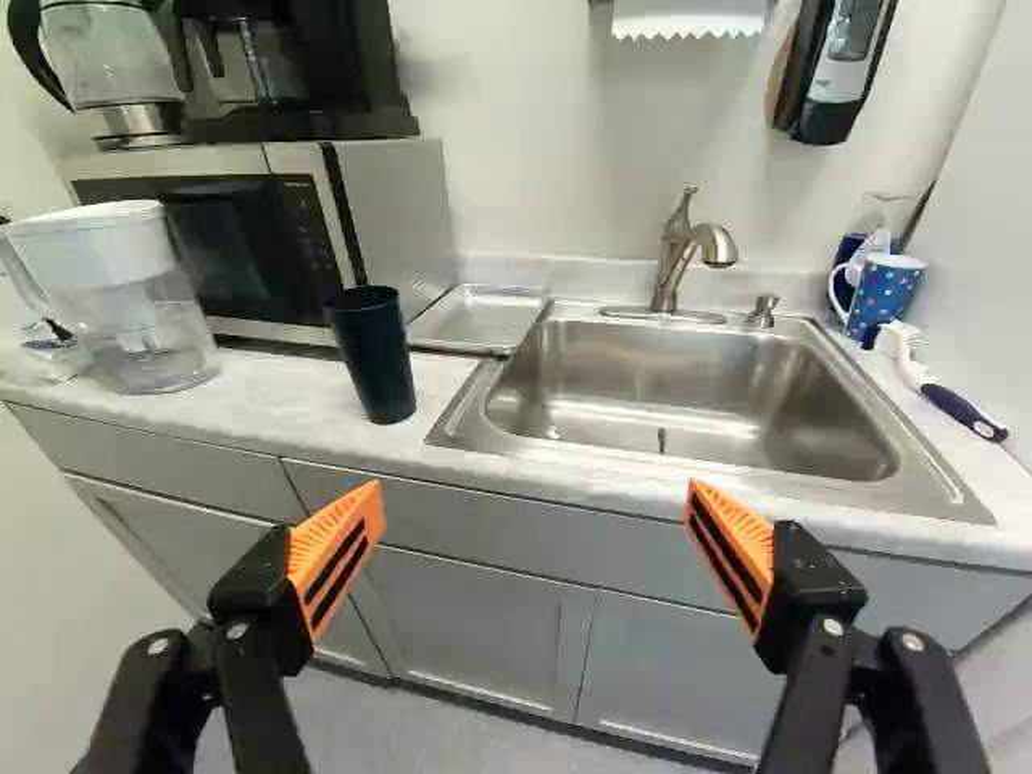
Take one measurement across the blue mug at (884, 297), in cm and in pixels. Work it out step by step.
Real span ≈ 11.6 cm
Opposite edges: (864, 263), (898, 319)
Apparent span = √((898 − 864)² + (319 − 263)²) = 66 px
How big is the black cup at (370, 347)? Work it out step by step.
Real span ≈ 17.9 cm
Opposite edges: (358, 288), (386, 422)
Apparent span = √((386 − 358)² + (422 − 288)²) = 137 px
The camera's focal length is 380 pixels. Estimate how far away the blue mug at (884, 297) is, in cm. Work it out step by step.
Depth = focal length × real span ÷ apparent span = 380 × 11.6 ÷ 66 = 66.8 cm
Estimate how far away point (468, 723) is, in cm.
94.6
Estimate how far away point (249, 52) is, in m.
0.544
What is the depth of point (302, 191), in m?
0.512
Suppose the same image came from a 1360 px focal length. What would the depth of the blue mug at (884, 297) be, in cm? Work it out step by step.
Depth = focal length × real span ÷ apparent span = 1360 × 11.6 ÷ 66 = 239.0 cm
